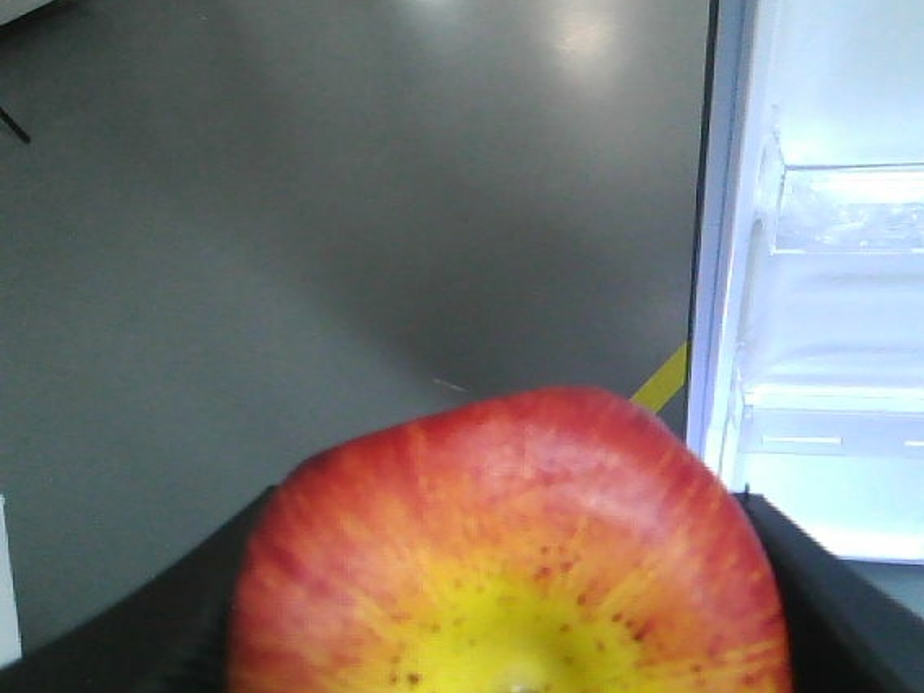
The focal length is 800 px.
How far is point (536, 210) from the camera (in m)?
1.817
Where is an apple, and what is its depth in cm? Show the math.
Pixel: (514, 576)
Endpoints: (239, 575), (771, 575)
Size in pixels = 771 - 239 = 532 px
Physical size: about 6.0 cm
Distance = focal length * physical size / size in pixels = 800 * 6.0 / 532 = 9.0 cm
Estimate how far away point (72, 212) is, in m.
2.002
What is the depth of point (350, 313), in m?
1.654
